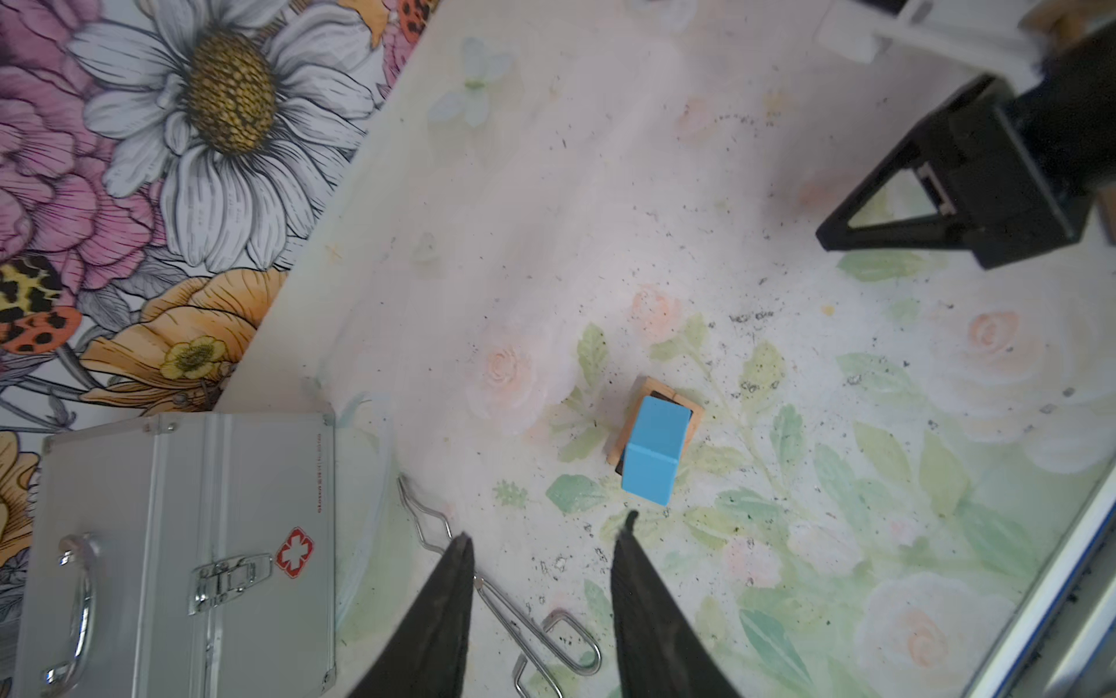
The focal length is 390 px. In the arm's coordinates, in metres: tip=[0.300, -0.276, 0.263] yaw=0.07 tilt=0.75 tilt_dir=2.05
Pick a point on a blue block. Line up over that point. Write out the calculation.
Blue block: pixel (653, 452)
Going straight down, the gripper lands at: (628, 482)
Offset right in the image ~ 0.017 m
Offset up in the image ~ 0.017 m
Image right, in the arm's axes = (cos(yaw), sin(yaw)) = (cos(0.07), sin(0.07)) = (0.998, 0.070)
Image up, in the arm's axes = (-sin(yaw), cos(yaw)) = (-0.070, 0.998)
Move = offset right * image right + offset up * image up = 0.017 * (0.998, 0.070) + 0.017 * (-0.070, 0.998) = (0.016, 0.018) m
Goal = tip + move = (0.300, -0.276) + (0.016, 0.018) = (0.316, -0.258) m
Distance to move = sqrt(0.016**2 + 0.018**2) = 0.024 m
Already lined up (within 0.02 m)? 0.024 >= 0.02, so no
